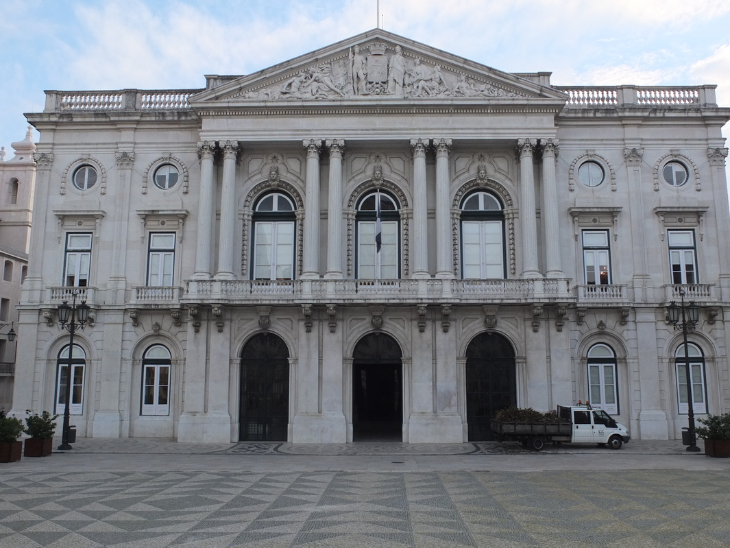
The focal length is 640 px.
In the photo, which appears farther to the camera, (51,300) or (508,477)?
(51,300)

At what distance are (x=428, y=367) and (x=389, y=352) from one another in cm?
195

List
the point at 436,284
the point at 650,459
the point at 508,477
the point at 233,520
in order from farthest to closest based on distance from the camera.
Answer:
the point at 436,284, the point at 650,459, the point at 508,477, the point at 233,520

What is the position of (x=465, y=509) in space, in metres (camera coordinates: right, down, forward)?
(2.27, 5.33, 14.39)

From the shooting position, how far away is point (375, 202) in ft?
103

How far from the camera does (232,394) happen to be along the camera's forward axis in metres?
29.1

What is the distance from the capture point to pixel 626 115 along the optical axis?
31.3m

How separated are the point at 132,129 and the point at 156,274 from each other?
753cm

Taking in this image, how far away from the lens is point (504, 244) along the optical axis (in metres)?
30.9

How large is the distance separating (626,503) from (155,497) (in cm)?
1140

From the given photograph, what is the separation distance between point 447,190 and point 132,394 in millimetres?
17795

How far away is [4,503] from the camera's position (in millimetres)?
15086

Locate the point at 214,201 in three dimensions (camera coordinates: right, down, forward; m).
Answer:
(-7.36, -3.55, 31.15)

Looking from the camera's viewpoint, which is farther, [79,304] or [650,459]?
[79,304]

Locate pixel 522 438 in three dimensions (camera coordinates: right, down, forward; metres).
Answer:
(6.36, 6.63, 25.56)

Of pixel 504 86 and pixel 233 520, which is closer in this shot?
pixel 233 520

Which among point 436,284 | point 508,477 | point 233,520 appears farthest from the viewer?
point 436,284

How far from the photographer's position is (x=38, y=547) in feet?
37.8

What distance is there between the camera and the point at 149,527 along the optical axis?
510 inches

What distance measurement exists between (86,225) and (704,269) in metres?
30.4

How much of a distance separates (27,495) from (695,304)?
83.2ft

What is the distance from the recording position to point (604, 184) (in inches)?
1233

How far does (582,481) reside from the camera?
17809 millimetres
